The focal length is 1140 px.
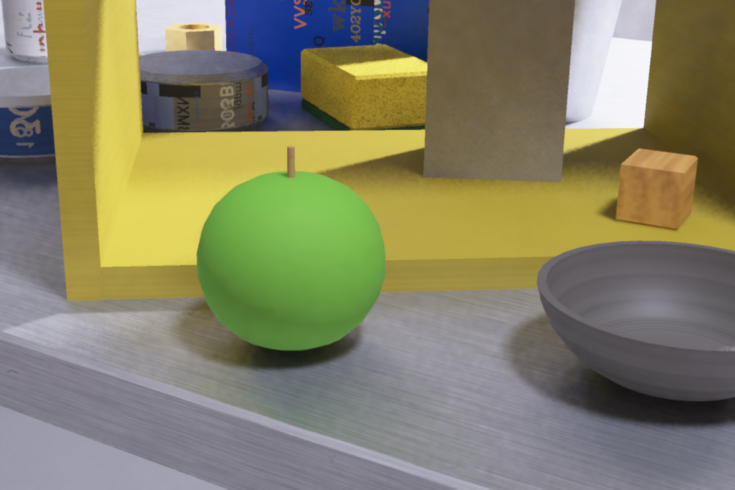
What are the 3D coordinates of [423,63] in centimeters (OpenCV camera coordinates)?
(3.2, -10.6, 66.2)

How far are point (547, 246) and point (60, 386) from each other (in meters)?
0.189

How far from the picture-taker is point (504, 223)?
0.468m

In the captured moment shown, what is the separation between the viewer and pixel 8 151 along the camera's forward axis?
1.901 feet

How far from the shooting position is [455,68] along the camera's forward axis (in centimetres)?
51.0

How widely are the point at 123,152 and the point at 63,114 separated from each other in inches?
4.19

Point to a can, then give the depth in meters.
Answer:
[203,91], 0.631 meters

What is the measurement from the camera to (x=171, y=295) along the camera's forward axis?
42.0cm

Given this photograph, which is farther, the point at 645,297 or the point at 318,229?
the point at 645,297

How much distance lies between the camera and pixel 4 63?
2.732ft

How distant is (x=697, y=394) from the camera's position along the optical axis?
1.093 feet

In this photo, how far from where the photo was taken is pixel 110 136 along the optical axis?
45.2cm

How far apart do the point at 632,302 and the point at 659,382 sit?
0.069 m

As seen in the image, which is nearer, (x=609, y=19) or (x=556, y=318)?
(x=556, y=318)

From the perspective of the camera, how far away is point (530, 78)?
20.03 inches

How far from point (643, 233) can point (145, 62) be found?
332 millimetres

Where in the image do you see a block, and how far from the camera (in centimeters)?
(656, 188), 46.0 centimeters

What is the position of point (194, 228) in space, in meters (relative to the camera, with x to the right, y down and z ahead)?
(-0.069, -0.007, 0.455)

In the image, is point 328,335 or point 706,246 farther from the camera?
point 706,246
